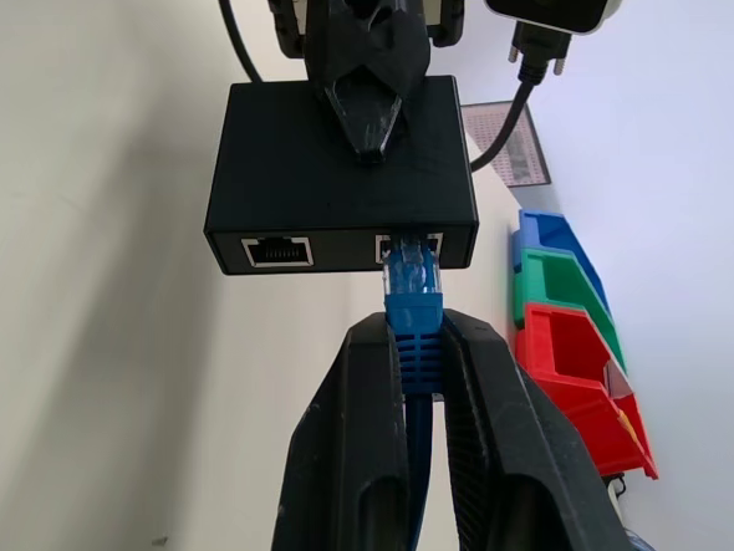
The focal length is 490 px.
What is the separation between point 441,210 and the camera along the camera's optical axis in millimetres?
104

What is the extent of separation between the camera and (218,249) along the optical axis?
0.112 metres

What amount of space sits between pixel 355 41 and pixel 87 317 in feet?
0.443

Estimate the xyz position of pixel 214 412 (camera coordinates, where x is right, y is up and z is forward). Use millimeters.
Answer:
(-65, -58, 206)

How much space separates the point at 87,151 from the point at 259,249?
5.55 inches

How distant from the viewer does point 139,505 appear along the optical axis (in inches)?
6.55

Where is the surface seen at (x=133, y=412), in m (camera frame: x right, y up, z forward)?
(-0.086, -0.050, 0.178)

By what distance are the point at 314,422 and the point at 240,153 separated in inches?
2.84

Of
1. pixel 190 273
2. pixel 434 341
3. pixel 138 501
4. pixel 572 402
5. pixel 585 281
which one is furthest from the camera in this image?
pixel 585 281

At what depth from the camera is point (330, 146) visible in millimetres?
114

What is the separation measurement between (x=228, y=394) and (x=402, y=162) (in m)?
0.147

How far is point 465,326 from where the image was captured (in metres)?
0.089

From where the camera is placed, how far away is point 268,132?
0.117 metres

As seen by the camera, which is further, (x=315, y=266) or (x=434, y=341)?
(x=315, y=266)

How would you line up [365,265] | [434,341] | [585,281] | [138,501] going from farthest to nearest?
[585,281] → [138,501] → [365,265] → [434,341]

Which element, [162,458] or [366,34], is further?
[162,458]

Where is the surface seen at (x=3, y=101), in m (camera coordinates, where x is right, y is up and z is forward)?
(-0.138, 0.066, 0.183)

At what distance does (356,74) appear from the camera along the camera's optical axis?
0.124m

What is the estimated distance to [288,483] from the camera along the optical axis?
0.202 feet

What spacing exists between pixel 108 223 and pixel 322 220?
136mm

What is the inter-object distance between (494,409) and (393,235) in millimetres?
48

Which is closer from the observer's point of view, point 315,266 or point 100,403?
point 315,266

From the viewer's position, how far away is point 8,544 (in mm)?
134
